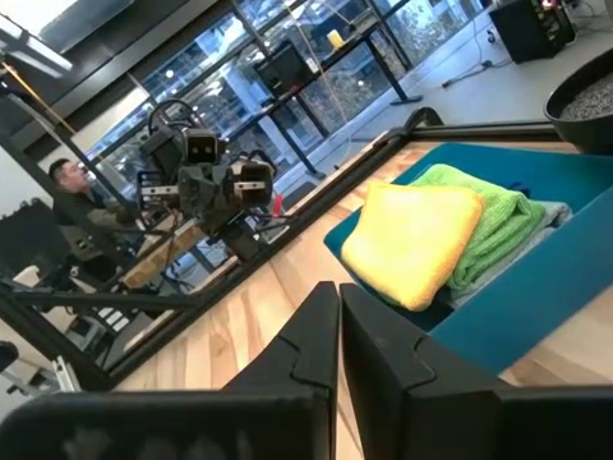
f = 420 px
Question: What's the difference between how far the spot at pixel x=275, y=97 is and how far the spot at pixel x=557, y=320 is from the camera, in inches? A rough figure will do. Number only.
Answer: 140

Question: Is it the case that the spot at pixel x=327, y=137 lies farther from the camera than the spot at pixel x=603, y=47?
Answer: yes

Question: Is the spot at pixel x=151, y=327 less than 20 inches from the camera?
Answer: no

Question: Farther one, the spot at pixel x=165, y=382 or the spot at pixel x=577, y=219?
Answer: spot at pixel x=165, y=382

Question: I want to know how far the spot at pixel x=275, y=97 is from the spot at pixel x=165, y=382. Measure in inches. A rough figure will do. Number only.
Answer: 138

